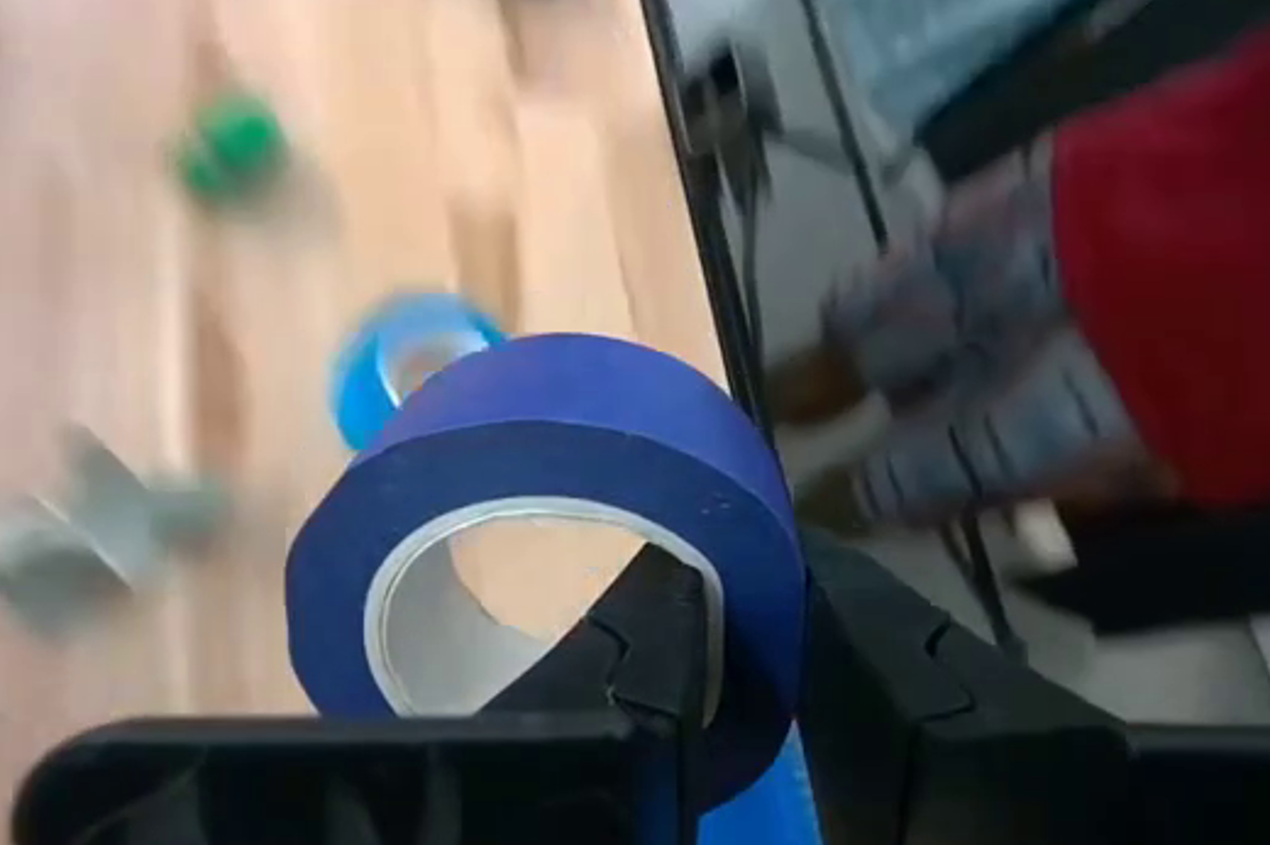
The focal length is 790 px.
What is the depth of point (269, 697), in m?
0.231
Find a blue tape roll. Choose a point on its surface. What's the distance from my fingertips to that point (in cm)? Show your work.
Where the fingertips would meet: pixel (735, 567), depth ≈ 11.0 cm
Blue tape roll: pixel (426, 321), depth ≈ 27.4 cm
Ahead = object depth − fingertip depth = 27.4 − 11.0 = 16.4 cm
Right of the fingertips ≈ -9.2 cm
Down from the fingertips ≈ -5.6 cm
Straight-line distance = √(ahead² + right² + down²) = √(16.4² + (-9.2)² + (-5.6)²) = 19.6 cm
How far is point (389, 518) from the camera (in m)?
0.089
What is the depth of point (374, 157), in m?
0.313
